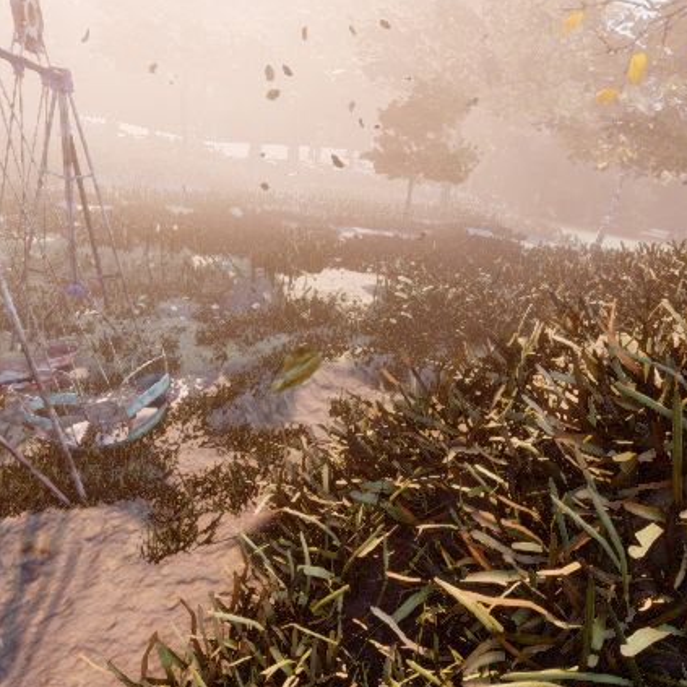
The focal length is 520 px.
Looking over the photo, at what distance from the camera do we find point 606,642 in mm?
3751

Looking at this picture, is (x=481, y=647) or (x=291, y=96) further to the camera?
(x=291, y=96)

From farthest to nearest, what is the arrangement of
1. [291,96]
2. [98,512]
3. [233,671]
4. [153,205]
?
[291,96], [153,205], [98,512], [233,671]

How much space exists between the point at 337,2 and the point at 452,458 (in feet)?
195

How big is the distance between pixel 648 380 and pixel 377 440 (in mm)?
3032

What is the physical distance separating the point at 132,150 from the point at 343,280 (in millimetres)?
48541

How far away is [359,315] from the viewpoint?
1652cm

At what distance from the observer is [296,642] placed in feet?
17.3

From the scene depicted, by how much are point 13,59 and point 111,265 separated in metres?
10.9

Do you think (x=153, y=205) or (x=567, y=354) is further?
(x=153, y=205)

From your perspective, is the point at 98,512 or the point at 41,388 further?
the point at 98,512

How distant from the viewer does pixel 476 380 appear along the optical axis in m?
6.95

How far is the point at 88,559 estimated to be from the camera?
22.3ft

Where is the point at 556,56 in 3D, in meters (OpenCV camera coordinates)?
(17.60, -23.82, 44.10)

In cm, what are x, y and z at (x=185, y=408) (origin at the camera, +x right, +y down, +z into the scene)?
(-321, 132, 1045)

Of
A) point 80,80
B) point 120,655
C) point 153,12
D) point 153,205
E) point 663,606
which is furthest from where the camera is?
point 80,80

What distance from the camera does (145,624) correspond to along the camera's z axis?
5878 millimetres

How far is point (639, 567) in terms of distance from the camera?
380cm

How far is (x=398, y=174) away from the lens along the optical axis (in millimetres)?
36017

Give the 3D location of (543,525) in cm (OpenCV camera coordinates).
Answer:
(180, 165, 468)

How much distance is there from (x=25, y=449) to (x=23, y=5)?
23.6ft

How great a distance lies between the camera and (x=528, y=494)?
16.3 feet

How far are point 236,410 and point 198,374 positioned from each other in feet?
7.74
